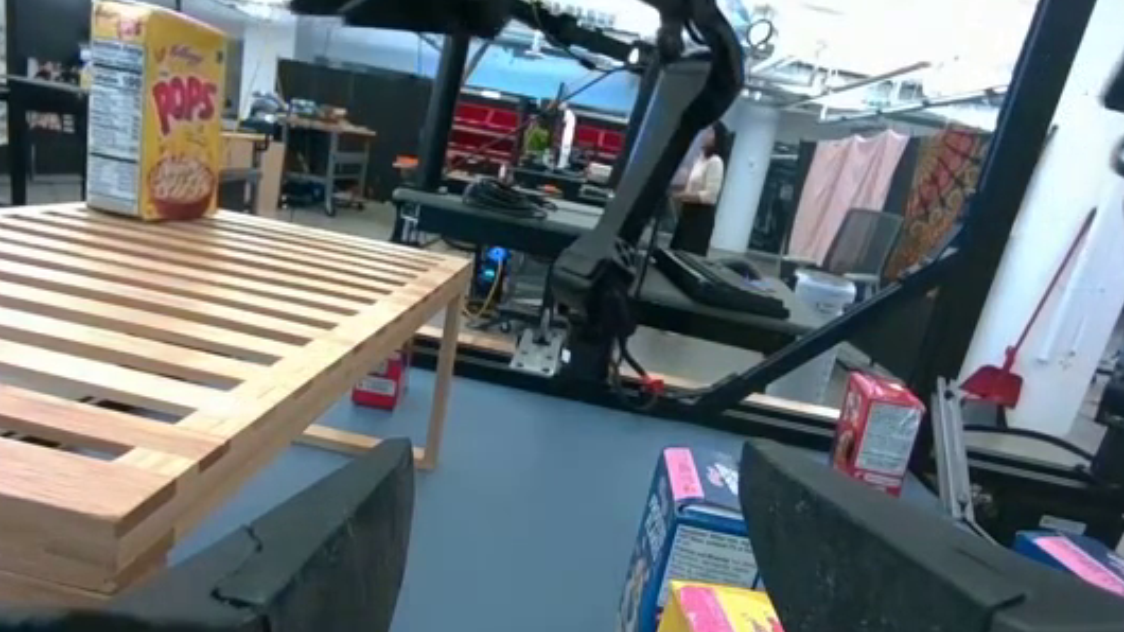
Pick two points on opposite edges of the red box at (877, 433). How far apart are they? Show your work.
Real size ≈ 6.0 cm
Opposite edges: (838, 422), (913, 444)
Apparent size = √((913 - 838)² + (444 - 422)²) = 78 px
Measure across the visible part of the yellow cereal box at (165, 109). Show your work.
Real size ≈ 7.9 cm
Opposite edges: (90, 106), (220, 112)
Apparent size = √((220 - 90)² + (112 - 106)²) = 130 px
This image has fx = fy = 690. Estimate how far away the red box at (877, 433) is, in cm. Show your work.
Distance = focal length × real size / apparent size = 690 × 6.0 / 78 = 53.1 cm
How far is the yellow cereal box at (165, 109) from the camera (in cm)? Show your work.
Distance = focal length × real size / apparent size = 690 × 7.9 / 130 = 41.9 cm
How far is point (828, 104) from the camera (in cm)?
418.3
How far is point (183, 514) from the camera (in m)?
0.16
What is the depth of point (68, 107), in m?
3.67
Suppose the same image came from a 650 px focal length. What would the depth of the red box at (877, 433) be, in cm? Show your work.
Distance = focal length × real size / apparent size = 650 × 6.0 / 78 = 50.0 cm
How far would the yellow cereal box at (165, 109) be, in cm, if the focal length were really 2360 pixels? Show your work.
Distance = focal length × real size / apparent size = 2360 × 7.9 / 130 = 143.4 cm
